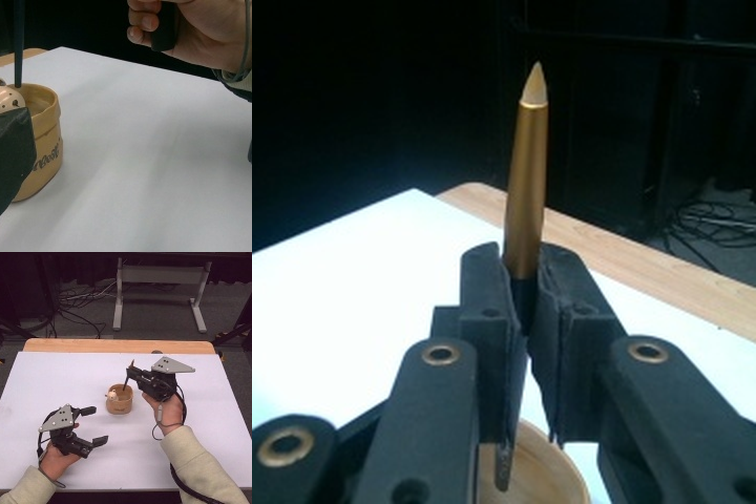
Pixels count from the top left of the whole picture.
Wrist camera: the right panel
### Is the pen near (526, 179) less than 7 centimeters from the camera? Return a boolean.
False

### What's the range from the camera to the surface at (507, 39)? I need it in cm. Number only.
133.8

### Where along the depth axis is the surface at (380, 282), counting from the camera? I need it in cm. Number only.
43.1

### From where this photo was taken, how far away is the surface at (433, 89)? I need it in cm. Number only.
126.0

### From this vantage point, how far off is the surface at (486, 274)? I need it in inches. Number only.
3.7

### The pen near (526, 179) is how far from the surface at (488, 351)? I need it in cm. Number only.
3.6

